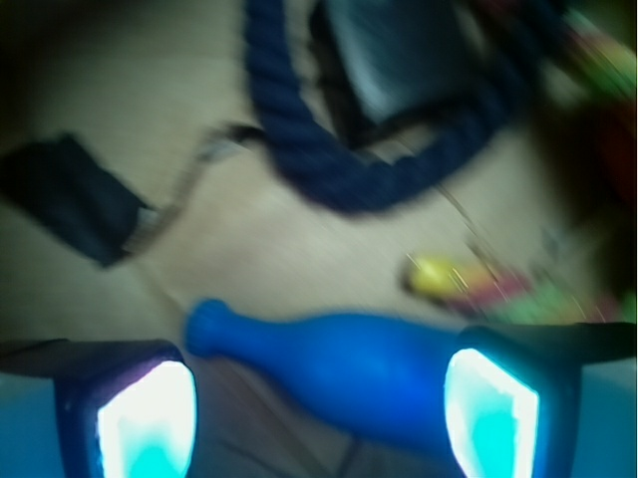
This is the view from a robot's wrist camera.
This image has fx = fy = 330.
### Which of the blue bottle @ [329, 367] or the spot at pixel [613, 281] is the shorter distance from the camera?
blue bottle @ [329, 367]

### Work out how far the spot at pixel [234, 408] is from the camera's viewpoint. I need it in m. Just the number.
0.095

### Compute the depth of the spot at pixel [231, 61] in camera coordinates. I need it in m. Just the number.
0.107

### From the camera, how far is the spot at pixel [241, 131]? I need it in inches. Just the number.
4.1

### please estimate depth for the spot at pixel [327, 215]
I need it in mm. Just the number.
103

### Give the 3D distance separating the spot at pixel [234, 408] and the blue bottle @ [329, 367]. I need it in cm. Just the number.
3.9

